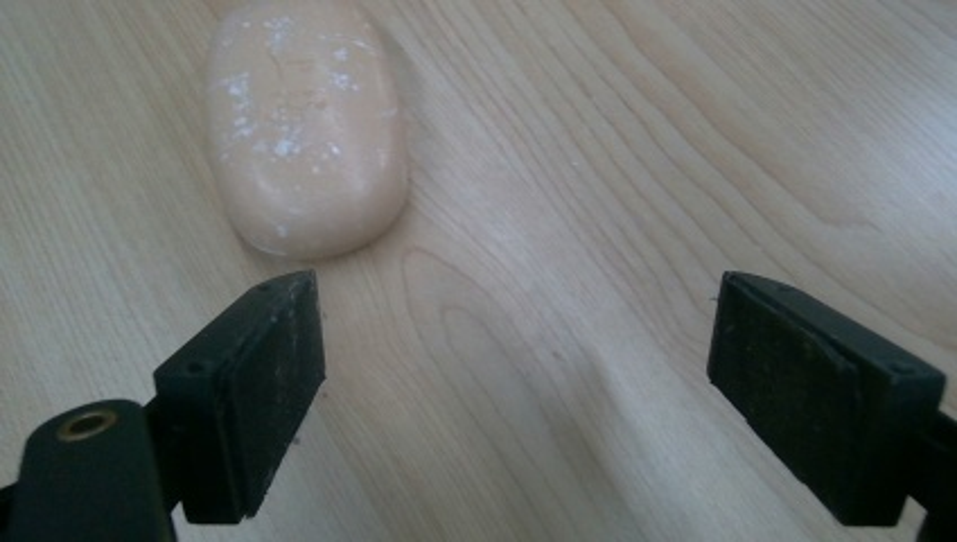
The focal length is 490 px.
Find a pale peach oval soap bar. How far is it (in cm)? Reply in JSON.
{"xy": [308, 136], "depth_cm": 13.3}
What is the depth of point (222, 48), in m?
0.145
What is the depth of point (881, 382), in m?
0.061
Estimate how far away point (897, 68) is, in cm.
17.6
